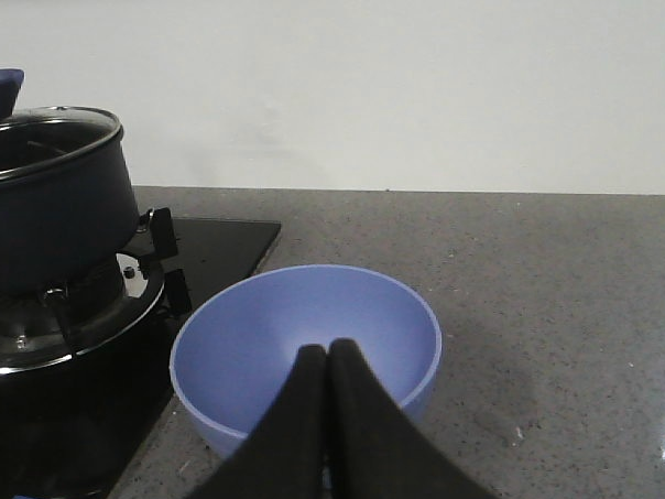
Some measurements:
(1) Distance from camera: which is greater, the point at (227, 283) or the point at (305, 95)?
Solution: the point at (305, 95)
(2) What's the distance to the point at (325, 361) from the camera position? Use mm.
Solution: approx. 103 mm
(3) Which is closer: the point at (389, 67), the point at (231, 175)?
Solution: the point at (389, 67)
